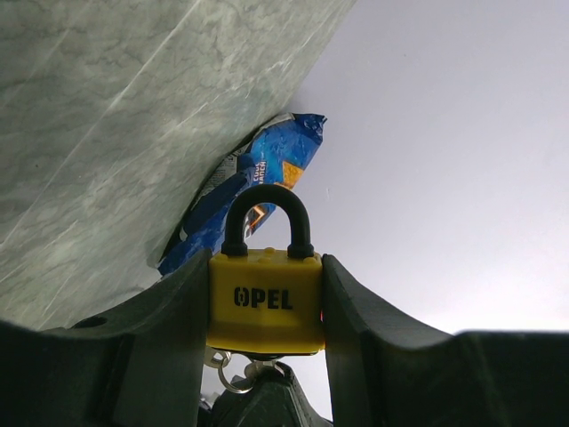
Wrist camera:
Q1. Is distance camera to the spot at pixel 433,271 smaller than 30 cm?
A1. No.

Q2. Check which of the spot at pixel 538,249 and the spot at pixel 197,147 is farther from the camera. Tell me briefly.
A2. The spot at pixel 538,249 is the farther one.

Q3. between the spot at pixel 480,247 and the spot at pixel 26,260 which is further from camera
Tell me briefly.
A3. The spot at pixel 480,247 sits farther back.

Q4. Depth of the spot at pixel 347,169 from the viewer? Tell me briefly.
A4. Its depth is about 60.2 cm.

